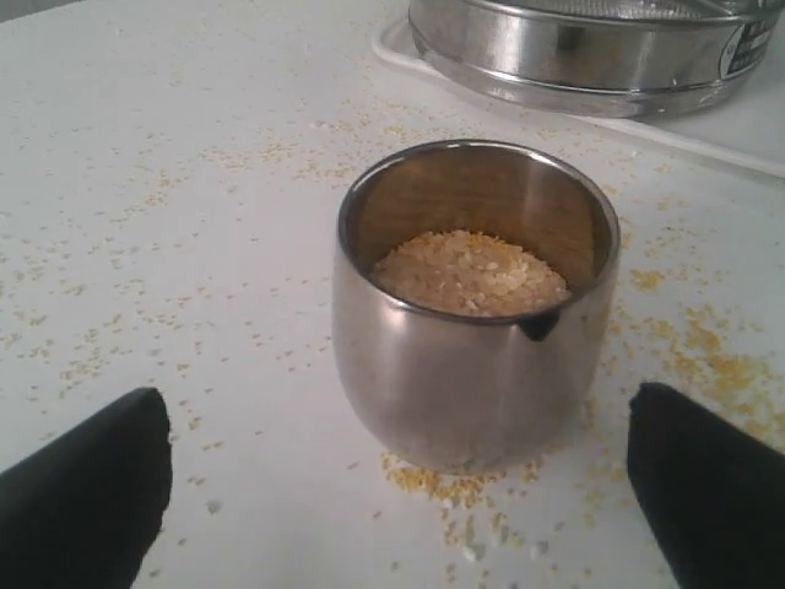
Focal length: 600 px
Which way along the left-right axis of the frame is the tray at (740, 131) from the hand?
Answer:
Right.
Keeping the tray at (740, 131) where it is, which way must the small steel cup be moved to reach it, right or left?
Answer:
Right.
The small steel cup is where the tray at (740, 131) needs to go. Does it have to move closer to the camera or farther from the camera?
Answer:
Closer.
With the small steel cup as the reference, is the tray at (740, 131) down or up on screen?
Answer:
Up.
